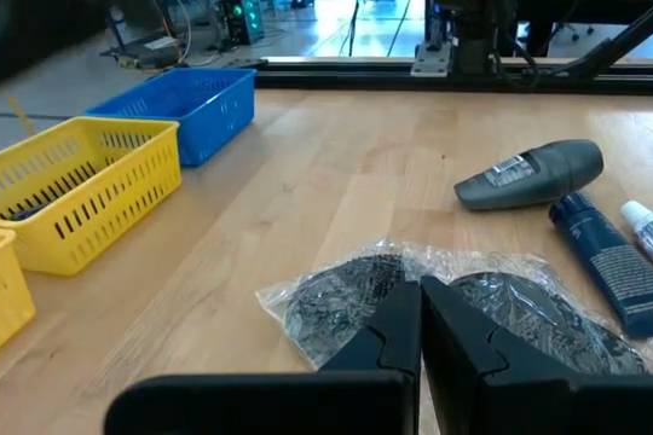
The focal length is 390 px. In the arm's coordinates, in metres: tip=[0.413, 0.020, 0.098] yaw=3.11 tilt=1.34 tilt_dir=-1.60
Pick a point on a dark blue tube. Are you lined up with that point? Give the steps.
Dark blue tube: at (612, 261)
Where the gripper would land if lowered straight down: below the image
Error right in the image ≈ 0.130 m
Error up in the image ≈ 0.104 m
Image right, in the arm's axes = (cos(yaw), sin(yaw)) = (cos(3.11), sin(3.11)) = (-1.000, 0.032)
Image up, in the arm's axes = (-sin(yaw), cos(yaw)) = (-0.032, -1.000)
Move = error right * image right + error up * image up = 0.130 * (-1.000, 0.032) + 0.104 * (-0.032, -1.000) = (-0.133, -0.100) m
Target = tip + move = (0.413, 0.020) + (-0.133, -0.100) = (0.280, -0.080) m
Length of the move = sqrt((-0.133)^2 + (-0.100)^2) = 0.166 m
Lined up (within 0.02 m)? 0.166 >= 0.02, so no
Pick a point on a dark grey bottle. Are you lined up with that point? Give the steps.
Dark grey bottle: at (530, 173)
Where the gripper would land if lowered straight down: below the image
Error right in the image ≈ 0.103 m
Error up in the image ≈ 0.189 m
Image right, in the arm's axes = (cos(yaw), sin(yaw)) = (cos(3.11), sin(3.11)) = (-1.000, 0.032)
Image up, in the arm's axes = (-sin(yaw), cos(yaw)) = (-0.032, -1.000)
Move = error right * image right + error up * image up = 0.103 * (-1.000, 0.032) + 0.189 * (-0.032, -1.000) = (-0.109, -0.186) m
Target = tip + move = (0.413, 0.020) + (-0.109, -0.186) = (0.304, -0.166) m
Length of the move = sqrt((-0.109)^2 + (-0.186)^2) = 0.216 m
Lined up (within 0.02 m)? 0.216 >= 0.02, so no
